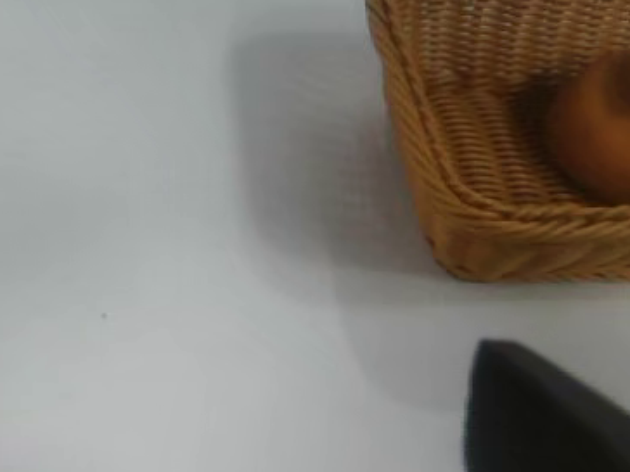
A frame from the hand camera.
nearer the camera, the basket at pixel (419, 123) or the orange at pixel (627, 128) = basket
depth of the point at (580, 223) (inches) = 14.9
the point at (383, 47) vs the point at (7, 405) nearer = point at (7, 405)
further back: the point at (371, 114) or the point at (227, 320) = point at (371, 114)
depth at the point at (277, 427) (inches) = 15.6
